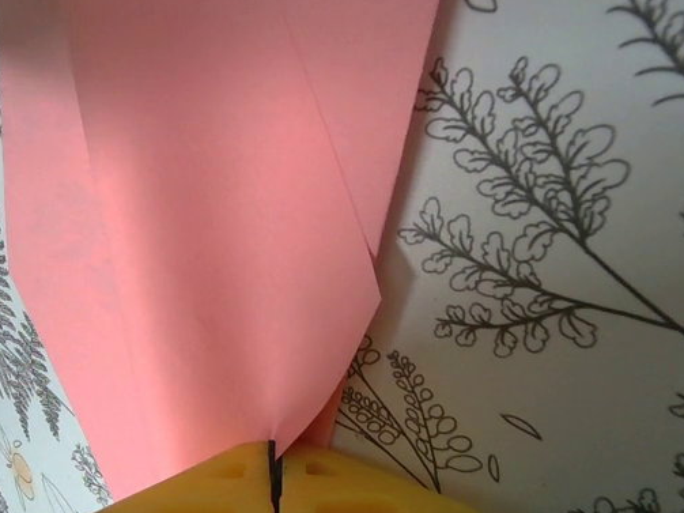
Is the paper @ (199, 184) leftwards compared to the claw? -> yep
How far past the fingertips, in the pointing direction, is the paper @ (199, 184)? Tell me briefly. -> Around 1.2 cm forward.
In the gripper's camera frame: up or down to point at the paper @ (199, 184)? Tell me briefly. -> Up, in the camera frame.
